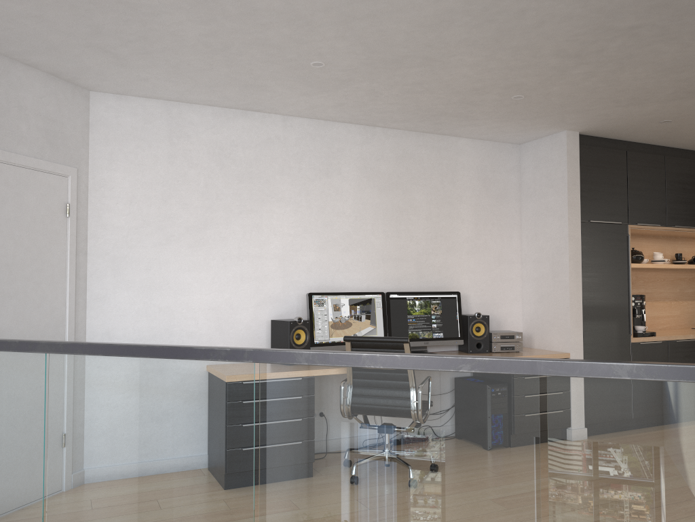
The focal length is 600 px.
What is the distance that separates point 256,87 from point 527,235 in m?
2.98

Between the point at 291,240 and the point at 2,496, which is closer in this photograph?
the point at 2,496

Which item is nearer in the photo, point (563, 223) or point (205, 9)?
point (205, 9)

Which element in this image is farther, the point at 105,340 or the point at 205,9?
the point at 105,340

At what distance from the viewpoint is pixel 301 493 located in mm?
2157

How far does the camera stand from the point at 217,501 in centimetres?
227

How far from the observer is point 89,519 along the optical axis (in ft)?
8.10

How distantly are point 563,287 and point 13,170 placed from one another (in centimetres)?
433

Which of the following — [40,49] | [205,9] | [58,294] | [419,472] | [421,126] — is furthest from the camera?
[421,126]

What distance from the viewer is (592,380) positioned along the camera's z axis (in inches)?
72.7

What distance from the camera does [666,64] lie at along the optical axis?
3.74 meters

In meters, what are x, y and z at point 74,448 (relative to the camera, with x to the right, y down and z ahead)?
(-1.14, 0.78, 2.51)

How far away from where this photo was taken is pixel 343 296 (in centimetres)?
483

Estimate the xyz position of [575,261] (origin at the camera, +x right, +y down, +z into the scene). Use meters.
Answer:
(2.00, 0.00, 5.28)

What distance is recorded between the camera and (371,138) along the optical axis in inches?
203

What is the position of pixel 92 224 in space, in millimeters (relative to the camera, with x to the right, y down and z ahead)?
(-1772, -252, 4184)

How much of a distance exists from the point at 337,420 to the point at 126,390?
91 cm

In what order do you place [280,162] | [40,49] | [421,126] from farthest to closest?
[421,126] > [280,162] > [40,49]

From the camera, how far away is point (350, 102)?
14.8 ft

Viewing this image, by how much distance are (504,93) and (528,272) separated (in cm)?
201

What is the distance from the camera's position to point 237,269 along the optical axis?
15.1ft

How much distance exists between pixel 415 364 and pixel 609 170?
4.29 m

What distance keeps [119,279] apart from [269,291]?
110cm
